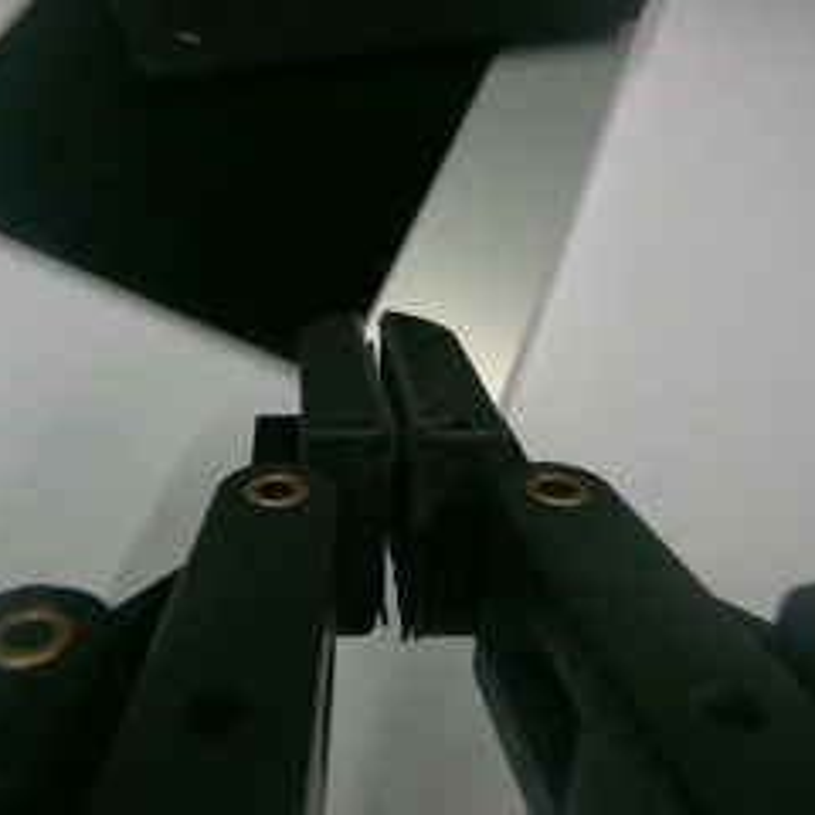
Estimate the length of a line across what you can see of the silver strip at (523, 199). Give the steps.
Actual size ~ 3.2 cm
Endpoints: (442, 169), (576, 219)
Size in pixels = sqrt((576 - 442)**2 + (219 - 169)**2) = 143 px
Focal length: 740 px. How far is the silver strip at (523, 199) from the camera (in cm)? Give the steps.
Depth = focal length * actual size / size in pixels = 740 * 3.2 / 143 = 16.6 cm
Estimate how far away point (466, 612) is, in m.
0.083
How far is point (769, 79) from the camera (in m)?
0.191
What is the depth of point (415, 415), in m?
0.082
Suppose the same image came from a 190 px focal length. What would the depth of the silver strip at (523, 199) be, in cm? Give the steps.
Depth = focal length * actual size / size in pixels = 190 * 3.2 / 143 = 4.3 cm
